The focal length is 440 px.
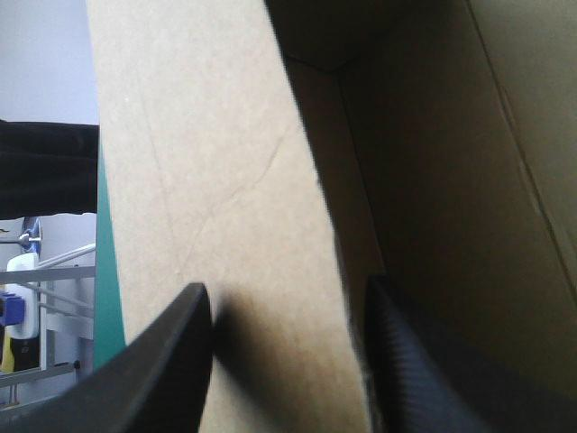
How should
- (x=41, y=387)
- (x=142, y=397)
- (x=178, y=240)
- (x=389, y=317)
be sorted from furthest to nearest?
1. (x=41, y=387)
2. (x=178, y=240)
3. (x=389, y=317)
4. (x=142, y=397)

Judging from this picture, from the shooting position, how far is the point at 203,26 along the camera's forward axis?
0.127 m

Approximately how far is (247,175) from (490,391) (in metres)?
0.069

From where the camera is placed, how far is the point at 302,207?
3.82 inches

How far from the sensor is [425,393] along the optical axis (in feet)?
0.246

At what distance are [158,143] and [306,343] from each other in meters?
0.086

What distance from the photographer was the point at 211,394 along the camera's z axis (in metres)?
0.123

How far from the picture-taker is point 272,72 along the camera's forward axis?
10.5 cm

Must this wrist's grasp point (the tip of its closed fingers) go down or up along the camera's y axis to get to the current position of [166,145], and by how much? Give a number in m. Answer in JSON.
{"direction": "up", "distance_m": 0.047}

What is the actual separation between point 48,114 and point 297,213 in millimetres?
3192

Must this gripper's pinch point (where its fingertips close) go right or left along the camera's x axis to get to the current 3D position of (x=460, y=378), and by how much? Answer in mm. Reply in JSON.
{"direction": "right", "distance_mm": 26}

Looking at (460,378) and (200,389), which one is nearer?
(460,378)

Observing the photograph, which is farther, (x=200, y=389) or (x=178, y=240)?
(x=178, y=240)

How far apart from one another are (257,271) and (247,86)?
0.046 metres

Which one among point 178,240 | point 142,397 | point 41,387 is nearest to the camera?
point 142,397

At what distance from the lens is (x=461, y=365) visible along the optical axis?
75 millimetres

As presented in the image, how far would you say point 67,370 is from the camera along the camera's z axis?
2.560 meters

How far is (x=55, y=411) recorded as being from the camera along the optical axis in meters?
0.065

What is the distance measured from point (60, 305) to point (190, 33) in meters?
2.855

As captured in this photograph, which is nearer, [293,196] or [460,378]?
[460,378]

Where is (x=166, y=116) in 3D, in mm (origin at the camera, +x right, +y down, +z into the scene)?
(-38, -25, 145)

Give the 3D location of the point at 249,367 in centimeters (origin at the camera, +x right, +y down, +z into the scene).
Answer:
(-0.9, 4.3, 11.0)

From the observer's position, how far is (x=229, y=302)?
0.117 m

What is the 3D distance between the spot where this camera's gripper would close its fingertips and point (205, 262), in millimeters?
28

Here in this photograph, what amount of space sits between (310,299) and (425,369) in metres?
0.028

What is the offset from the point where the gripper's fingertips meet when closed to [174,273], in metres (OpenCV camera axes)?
(-0.036, -0.007, 0.020)

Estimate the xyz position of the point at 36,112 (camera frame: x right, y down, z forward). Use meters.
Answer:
(-1.646, -0.544, 2.986)
